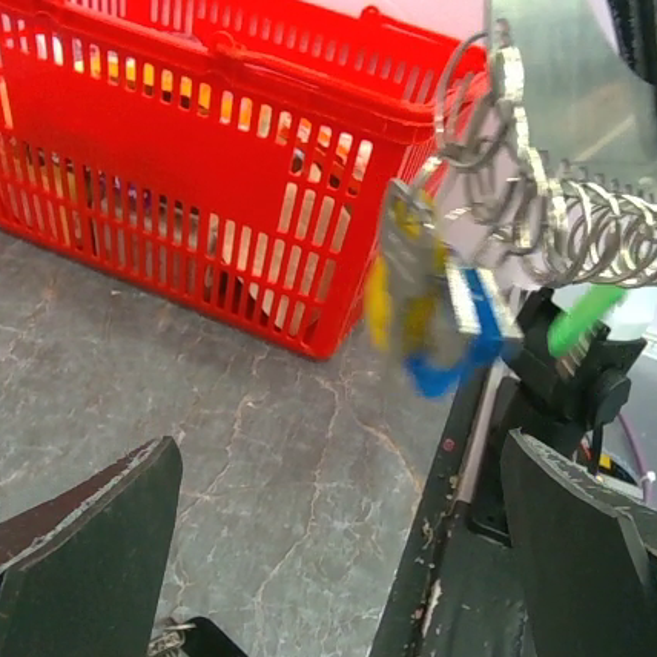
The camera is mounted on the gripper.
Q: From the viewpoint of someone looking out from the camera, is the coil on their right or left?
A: right
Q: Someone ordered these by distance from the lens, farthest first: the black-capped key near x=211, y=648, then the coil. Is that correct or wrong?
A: correct
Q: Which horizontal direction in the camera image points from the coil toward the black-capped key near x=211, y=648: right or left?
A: left
